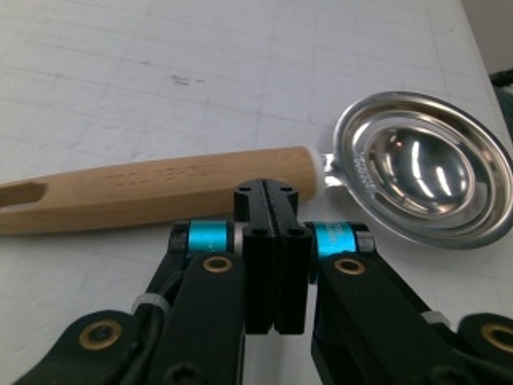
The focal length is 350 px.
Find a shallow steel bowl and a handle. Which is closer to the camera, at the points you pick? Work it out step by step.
Shallow steel bowl: at (427, 169), depth ≈ 14.9 cm
Handle: at (130, 193), depth ≈ 11.4 cm
Depths: 11.4 < 14.9
Closer: handle
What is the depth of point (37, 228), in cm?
11.3
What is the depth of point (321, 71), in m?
0.181
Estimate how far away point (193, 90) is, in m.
0.164
